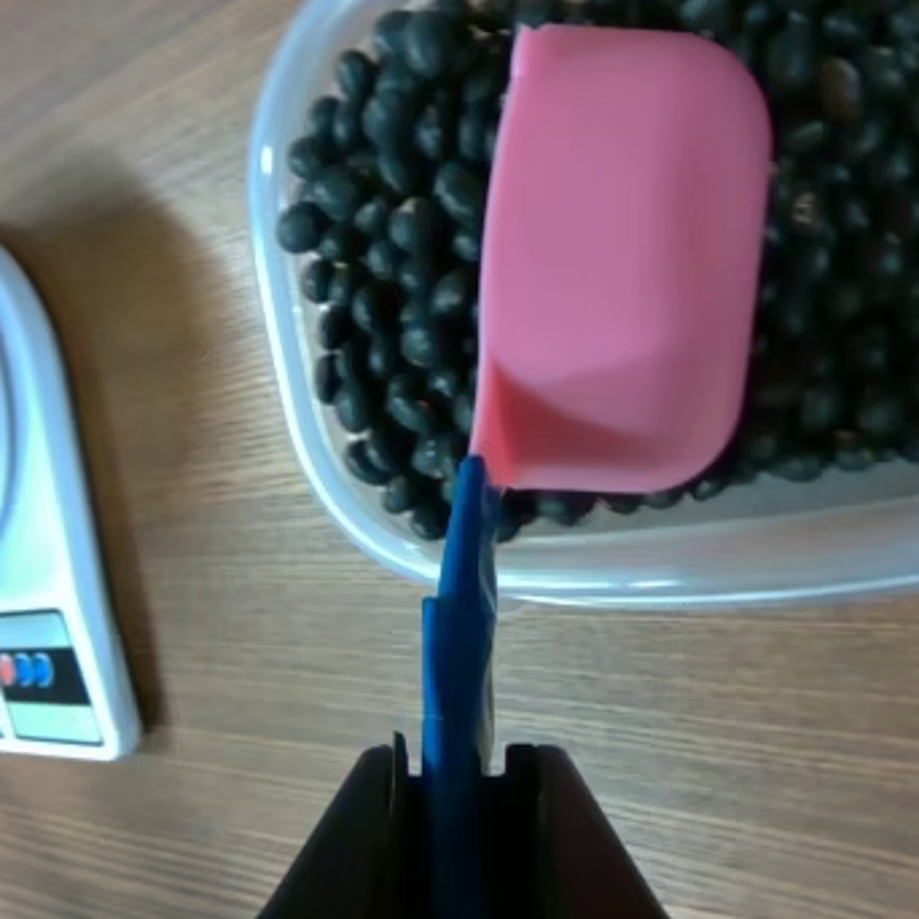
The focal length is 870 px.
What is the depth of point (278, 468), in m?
0.28
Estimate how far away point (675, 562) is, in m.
0.14
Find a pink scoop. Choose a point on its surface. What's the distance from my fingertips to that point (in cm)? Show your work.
Where the fingertips would meet: pixel (467, 791), depth ≈ 9.5 cm
Pink scoop: pixel (624, 213), depth ≈ 12.7 cm
Ahead = object depth - fingertip depth = 12.7 - 9.5 = 3.2 cm
Right of the fingertips ≈ 2.3 cm
Down from the fingertips ≈ -7.2 cm
Total distance = √(ahead² + right² + down²) = √(3.2² + 2.3² + (-7.2)²) = 8.2 cm
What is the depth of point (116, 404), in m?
0.32
